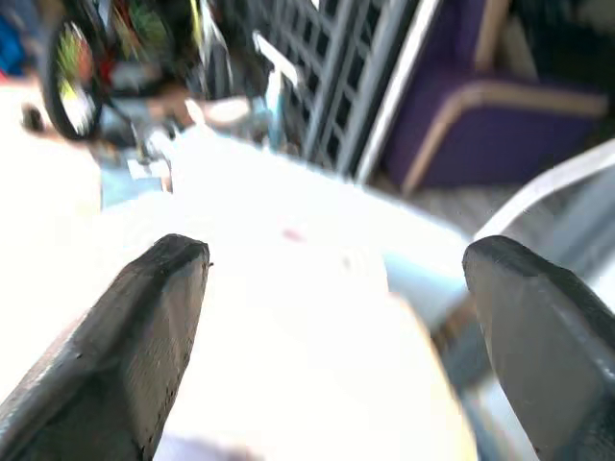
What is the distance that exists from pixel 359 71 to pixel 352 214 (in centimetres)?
89.1

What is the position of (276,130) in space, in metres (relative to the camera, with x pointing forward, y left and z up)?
(1.362, 0.110, 0.335)

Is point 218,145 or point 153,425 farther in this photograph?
point 218,145

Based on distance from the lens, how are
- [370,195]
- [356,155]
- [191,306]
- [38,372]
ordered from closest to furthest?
[38,372]
[191,306]
[370,195]
[356,155]

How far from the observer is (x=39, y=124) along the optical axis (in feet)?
4.36

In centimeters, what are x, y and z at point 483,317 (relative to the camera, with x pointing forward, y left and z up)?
(9.5, -4.3, -2.3)

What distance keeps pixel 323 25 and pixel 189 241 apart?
1.32 metres

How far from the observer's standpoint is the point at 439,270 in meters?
0.42

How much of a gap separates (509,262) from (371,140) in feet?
4.02

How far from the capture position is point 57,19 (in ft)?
3.67

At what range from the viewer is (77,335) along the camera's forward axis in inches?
2.40

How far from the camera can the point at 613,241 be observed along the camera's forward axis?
2.010ft

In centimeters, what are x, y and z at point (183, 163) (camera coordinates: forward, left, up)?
(44.1, 14.1, 7.0)

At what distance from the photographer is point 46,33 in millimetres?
1092

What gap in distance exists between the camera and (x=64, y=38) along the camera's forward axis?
3.710ft

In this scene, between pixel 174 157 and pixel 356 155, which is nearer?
pixel 174 157

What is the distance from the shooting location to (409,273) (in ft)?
1.40

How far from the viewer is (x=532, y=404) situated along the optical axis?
0.250 feet

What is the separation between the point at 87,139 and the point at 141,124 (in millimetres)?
209

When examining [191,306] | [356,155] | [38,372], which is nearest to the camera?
[38,372]

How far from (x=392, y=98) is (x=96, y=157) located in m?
0.97

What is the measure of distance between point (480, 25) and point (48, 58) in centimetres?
132.4
